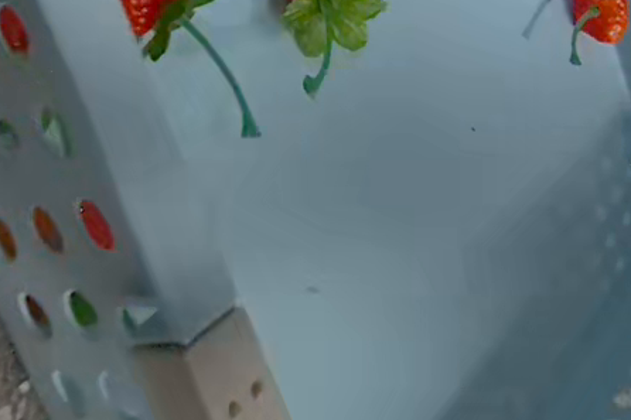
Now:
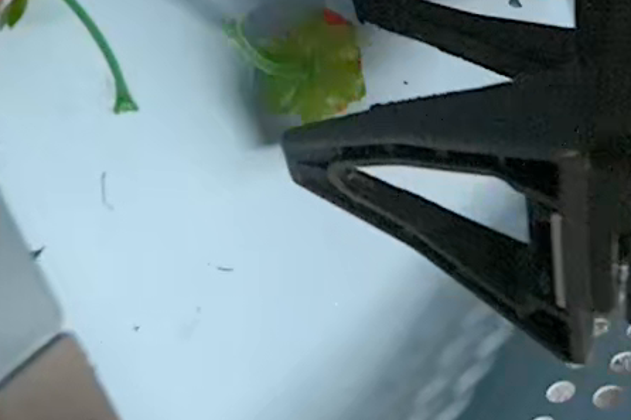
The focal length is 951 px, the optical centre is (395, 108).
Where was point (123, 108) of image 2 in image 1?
[248, 133]
